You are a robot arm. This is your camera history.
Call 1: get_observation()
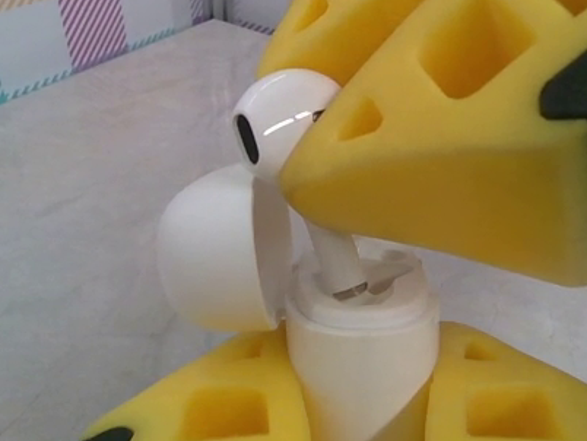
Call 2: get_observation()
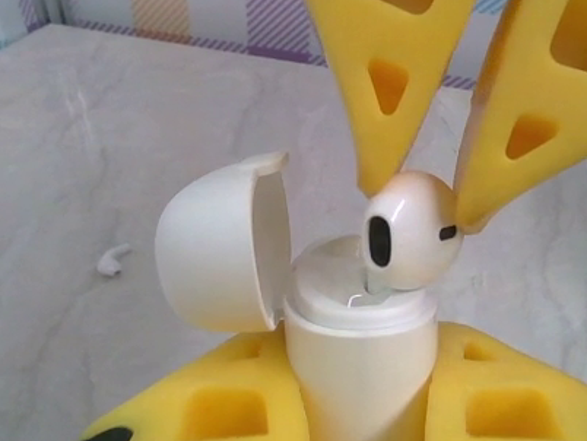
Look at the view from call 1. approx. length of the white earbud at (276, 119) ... 1.3cm.
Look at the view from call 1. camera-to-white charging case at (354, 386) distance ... 6.7cm.
